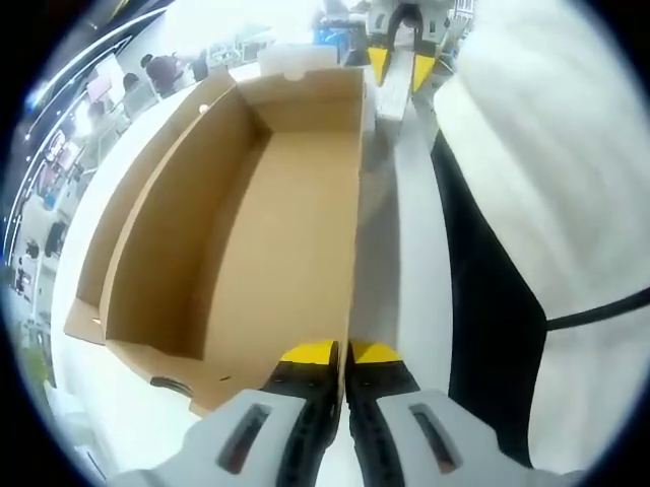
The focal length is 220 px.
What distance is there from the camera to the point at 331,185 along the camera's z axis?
0.210 meters

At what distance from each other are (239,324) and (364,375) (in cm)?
12.5

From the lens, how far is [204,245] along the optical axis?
193 mm

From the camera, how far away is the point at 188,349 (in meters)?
0.143

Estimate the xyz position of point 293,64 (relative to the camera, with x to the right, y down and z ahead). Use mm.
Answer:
(-51, -216, 182)

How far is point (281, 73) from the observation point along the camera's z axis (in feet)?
0.570

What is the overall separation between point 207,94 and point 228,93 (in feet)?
0.286

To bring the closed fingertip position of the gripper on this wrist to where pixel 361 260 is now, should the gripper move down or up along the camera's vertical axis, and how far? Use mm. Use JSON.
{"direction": "up", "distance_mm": 39}

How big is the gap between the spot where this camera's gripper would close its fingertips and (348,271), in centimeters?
5.8

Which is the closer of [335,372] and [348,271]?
[335,372]

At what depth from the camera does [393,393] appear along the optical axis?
0.058 meters

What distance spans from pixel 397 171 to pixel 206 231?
21.5 centimetres

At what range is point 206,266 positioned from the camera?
0.184 metres

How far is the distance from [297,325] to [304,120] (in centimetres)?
23.1

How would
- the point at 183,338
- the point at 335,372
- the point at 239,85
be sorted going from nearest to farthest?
the point at 335,372
the point at 183,338
the point at 239,85

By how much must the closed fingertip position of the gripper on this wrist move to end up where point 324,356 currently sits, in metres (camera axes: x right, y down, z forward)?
(-0.002, -0.005, -0.043)

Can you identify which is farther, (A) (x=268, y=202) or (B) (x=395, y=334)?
(A) (x=268, y=202)

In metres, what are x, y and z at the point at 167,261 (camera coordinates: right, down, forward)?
(-0.144, 0.012, 0.141)

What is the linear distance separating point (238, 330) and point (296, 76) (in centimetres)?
25.8

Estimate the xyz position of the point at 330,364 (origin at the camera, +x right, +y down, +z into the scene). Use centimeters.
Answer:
(-0.2, 4.7, 7.6)

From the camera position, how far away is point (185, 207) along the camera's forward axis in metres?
0.159

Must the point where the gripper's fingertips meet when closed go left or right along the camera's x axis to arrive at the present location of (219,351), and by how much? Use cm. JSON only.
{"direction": "left", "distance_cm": 9.5}

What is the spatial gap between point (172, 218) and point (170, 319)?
0.088 metres

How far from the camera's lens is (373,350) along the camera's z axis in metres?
0.086

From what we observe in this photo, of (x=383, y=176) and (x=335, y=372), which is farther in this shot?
(x=383, y=176)

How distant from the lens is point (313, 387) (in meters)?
0.063

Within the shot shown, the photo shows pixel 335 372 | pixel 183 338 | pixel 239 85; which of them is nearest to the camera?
pixel 335 372
